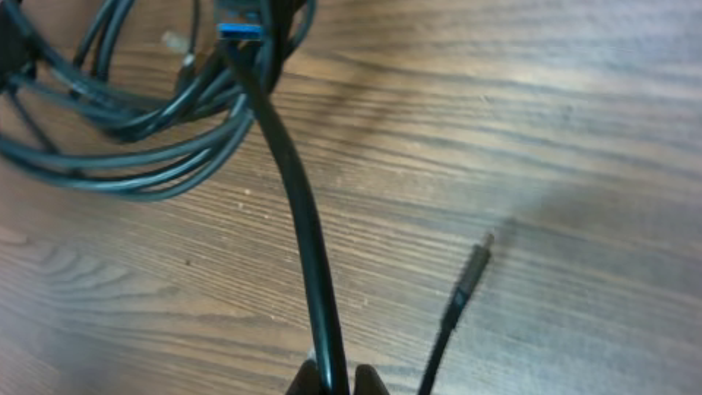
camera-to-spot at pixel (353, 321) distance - 271 millimeters
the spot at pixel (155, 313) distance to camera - 350 millimeters
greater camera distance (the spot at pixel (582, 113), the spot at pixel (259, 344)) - the spot at pixel (259, 344)
